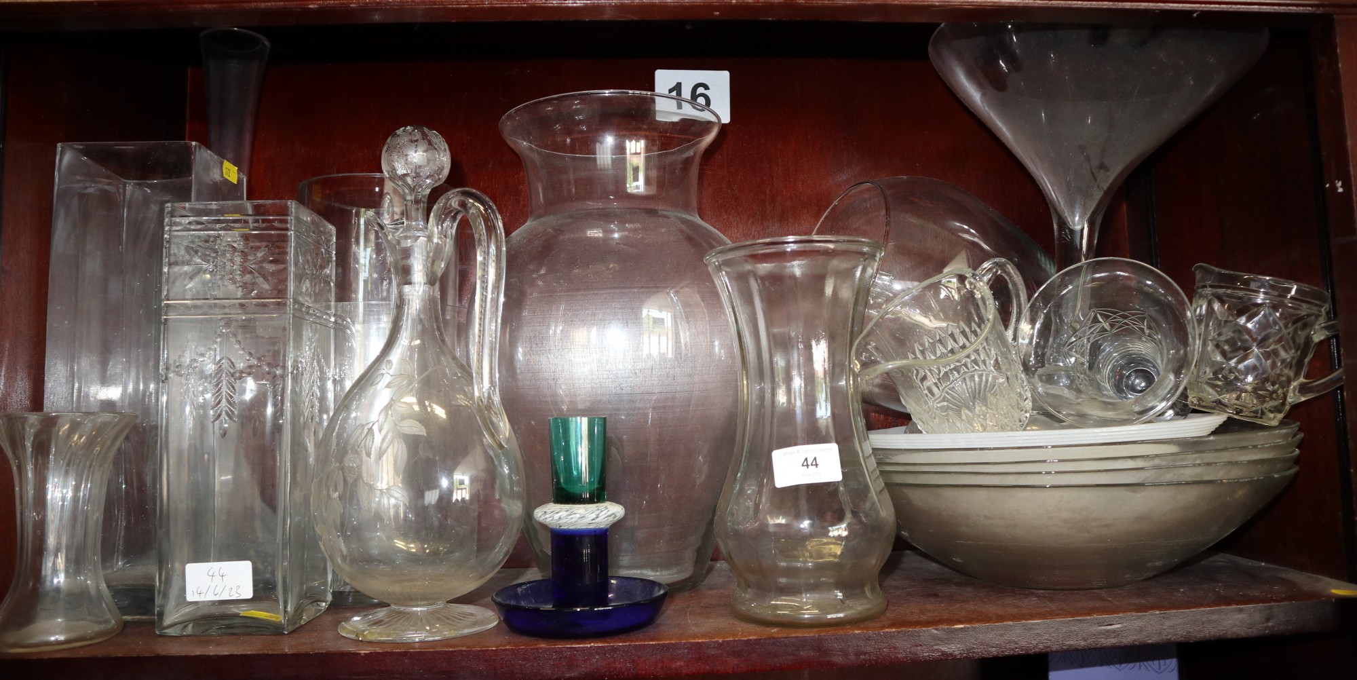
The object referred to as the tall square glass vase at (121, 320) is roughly 29cm long.
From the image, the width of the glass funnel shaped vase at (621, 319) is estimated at 13cm.
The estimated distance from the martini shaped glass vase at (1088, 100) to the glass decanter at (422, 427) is 50cm.
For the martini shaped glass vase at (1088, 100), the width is 20cm.
